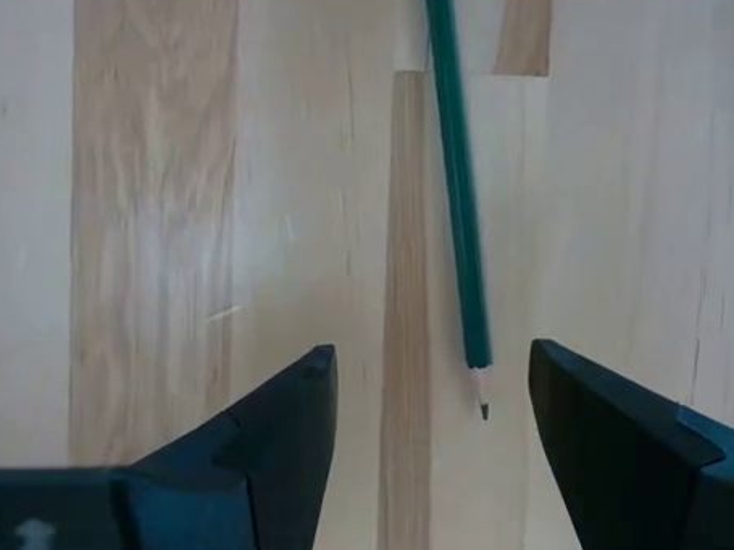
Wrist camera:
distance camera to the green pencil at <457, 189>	14.7 centimeters
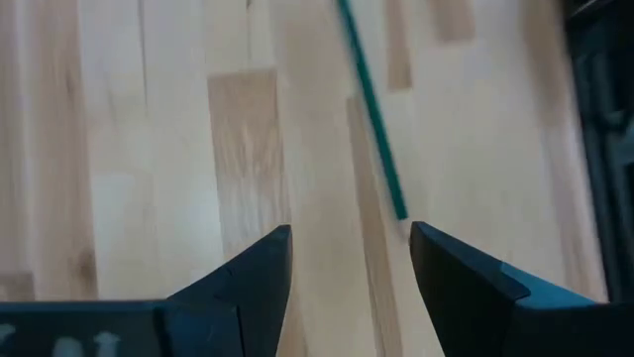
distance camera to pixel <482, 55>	20.7 centimeters
